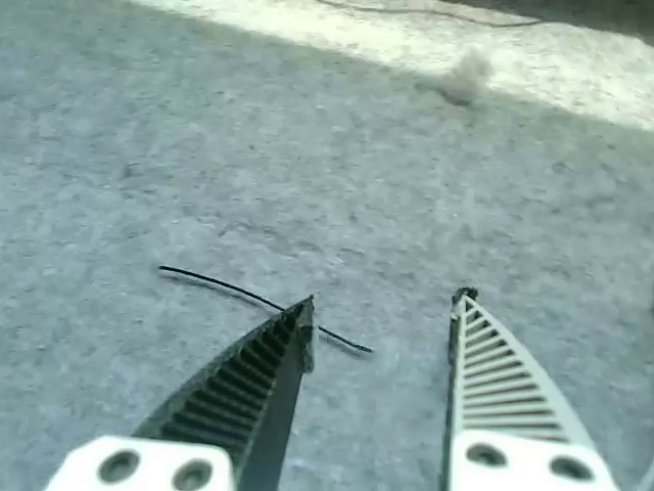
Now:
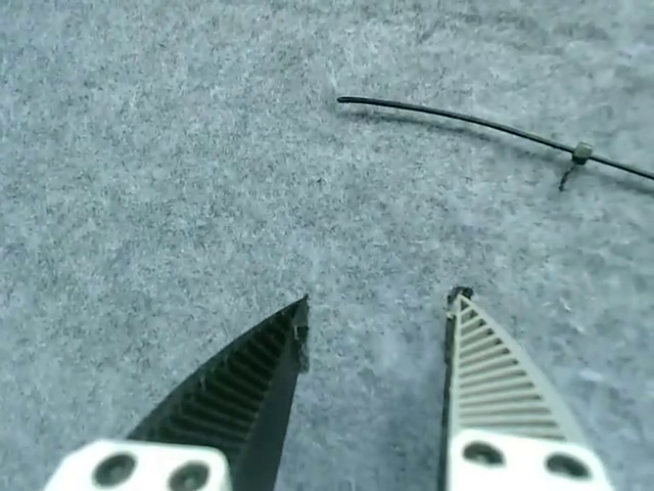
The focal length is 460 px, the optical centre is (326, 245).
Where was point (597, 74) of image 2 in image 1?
[315, 272]
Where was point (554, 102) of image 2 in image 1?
[292, 285]
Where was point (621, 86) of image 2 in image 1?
[328, 281]
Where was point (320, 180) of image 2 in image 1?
[140, 321]
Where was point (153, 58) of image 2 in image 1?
[21, 215]
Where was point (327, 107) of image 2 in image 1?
[151, 271]
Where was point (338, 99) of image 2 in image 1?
[159, 266]
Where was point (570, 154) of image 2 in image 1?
hidden
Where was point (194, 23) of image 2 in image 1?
[61, 195]
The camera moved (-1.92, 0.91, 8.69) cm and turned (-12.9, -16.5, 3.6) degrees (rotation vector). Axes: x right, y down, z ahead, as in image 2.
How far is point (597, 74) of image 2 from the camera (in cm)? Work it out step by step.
Match in image 1: (315, 272)
Lens distortion: small
Corrected for the turn = (315, 272) rotated by (12.9, 16.5, -3.6) degrees = (450, 162)
Disparity in x = 450 − 597 = -147 px
Pixels from centre = 450 − 326 = 124 px
Depth = (focal length × move right − pixels from centre × move ahead) ÷ disparity = (460 × (-1.92) − 124 × 8.69) ÷ (-147) = (-883.2 − 1077.56) ÷ (-147) = -1960.76 ÷ (-147) = 13.3 cm
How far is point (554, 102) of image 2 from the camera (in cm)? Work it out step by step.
Match in image 1: (292, 285)
Lens distortion: small
Corrected for the turn = (292, 285) rotated by (12.9, 16.5, -3.6) degrees = (426, 178)
Disparity in x = 426 − 554 = -128 px
Pixels from centre = 426 − 326 = 100 px
Depth = (focal length × move right − pixels from centre × move ahead) ÷ disparity = (460 × (-1.92) − 100 × 8.69) ÷ (-128) = (-883.2 − 869) ÷ (-128) = -1752.2 ÷ (-128) = 13.7 cm
